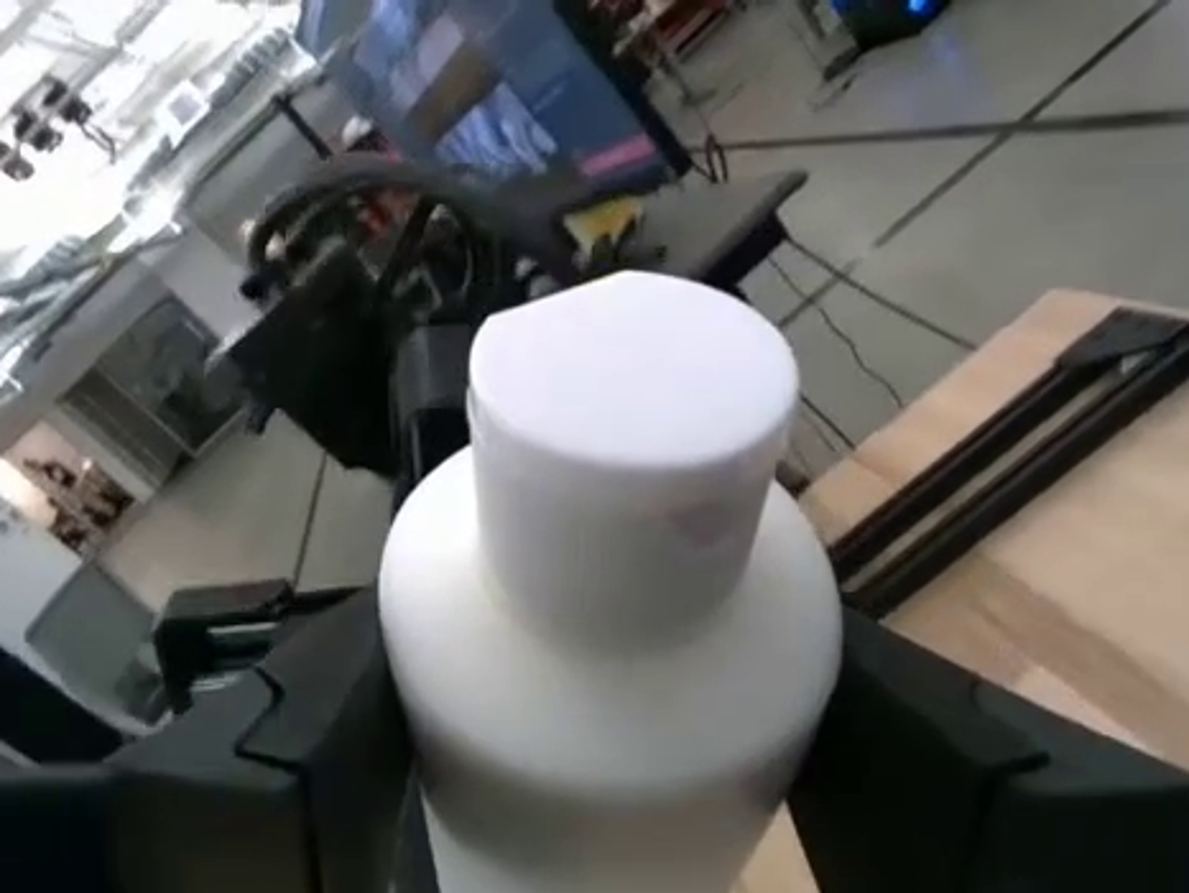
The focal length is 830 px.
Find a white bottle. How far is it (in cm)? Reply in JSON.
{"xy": [608, 598], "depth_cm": 7.0}
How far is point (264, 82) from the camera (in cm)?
449.9
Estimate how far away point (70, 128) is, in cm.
420.8
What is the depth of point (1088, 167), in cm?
236.1
